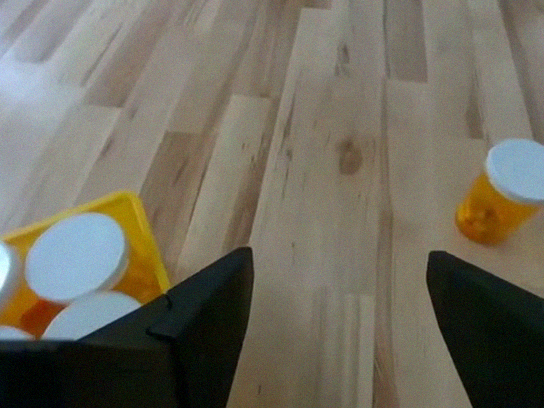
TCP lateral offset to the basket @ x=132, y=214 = Left by 110 mm
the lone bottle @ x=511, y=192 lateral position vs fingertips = Right by 103 mm
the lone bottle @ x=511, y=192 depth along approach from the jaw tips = 104 mm
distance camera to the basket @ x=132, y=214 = 204 mm
